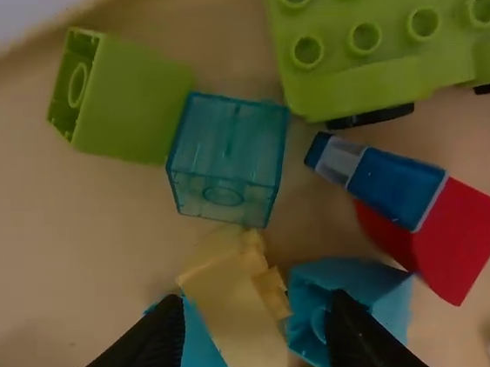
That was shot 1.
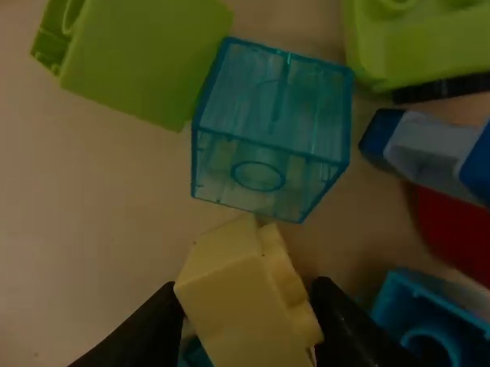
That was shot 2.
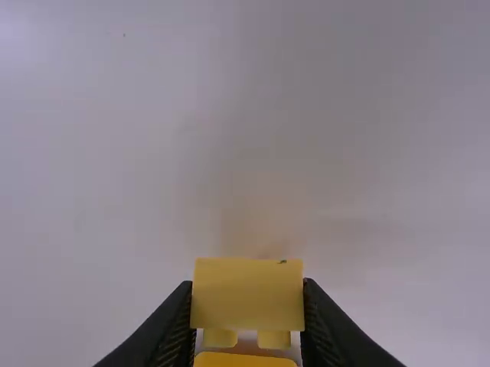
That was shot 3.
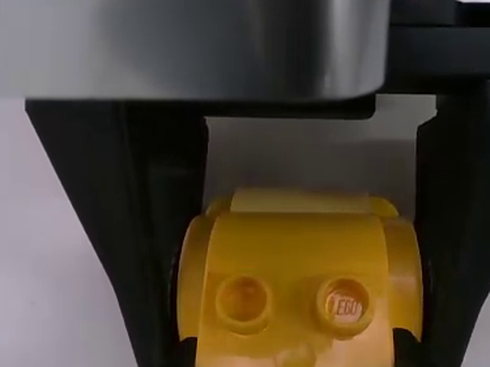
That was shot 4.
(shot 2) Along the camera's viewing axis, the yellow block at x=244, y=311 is 2.6 inches out.
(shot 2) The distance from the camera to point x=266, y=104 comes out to 2.8 inches.
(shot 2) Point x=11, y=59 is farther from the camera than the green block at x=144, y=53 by 1.0 inches.
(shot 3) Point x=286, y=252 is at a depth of 5.1 inches.
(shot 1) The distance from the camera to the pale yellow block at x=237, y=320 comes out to 4.0 inches.
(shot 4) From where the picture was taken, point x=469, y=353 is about 5.1 inches away.
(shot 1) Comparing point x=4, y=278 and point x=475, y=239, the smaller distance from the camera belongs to point x=475, y=239.
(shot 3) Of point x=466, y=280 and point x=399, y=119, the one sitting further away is point x=466, y=280.
